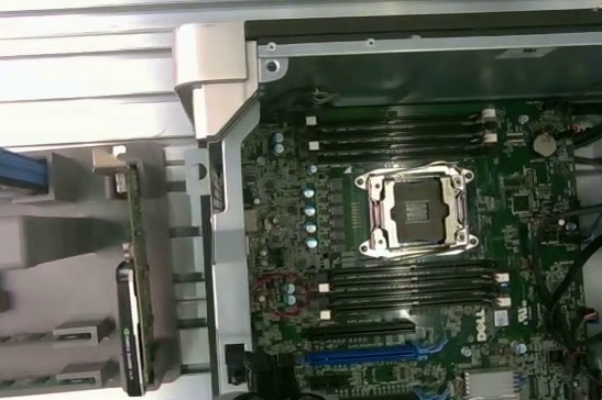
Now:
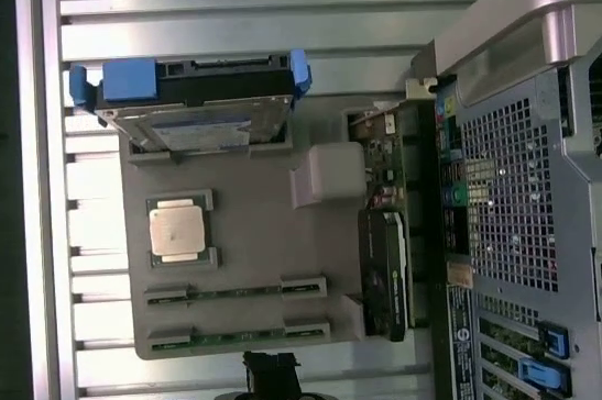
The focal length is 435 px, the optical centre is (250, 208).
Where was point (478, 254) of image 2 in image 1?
hidden
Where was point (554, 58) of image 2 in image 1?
[196, 135]
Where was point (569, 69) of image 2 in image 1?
[222, 144]
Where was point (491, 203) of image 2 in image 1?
hidden
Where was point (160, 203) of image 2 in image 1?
out of view
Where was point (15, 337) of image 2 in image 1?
out of view
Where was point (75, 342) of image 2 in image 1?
out of view
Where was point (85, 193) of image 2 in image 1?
out of view
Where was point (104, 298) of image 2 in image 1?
out of view
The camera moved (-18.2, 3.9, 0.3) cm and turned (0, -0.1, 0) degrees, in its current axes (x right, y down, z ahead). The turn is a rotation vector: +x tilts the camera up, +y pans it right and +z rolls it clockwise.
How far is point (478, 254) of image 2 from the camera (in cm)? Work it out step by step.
In image 1: hidden, so can't triangulate
Depth by eye ≈ 31.0 cm
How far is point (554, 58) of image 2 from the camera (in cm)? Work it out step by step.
In image 1: (196, 135)
Lens distortion: small
With the camera's turn undone = (196, 135) rotated by (0, 0.1, 0) degrees = (197, 135)
Shift in x = 197 − 554 = -357 px
Pixels from centre = 197 − 250 = -53 px
Depth = (focal length × move right − pixels from centre × move ahead) / shift = (435 × (-18.2) − (-53) × 0.3) / (-357) = (-7917 − (-15.9)) / (-357) = -7901.1 / (-357) = 22.1 cm
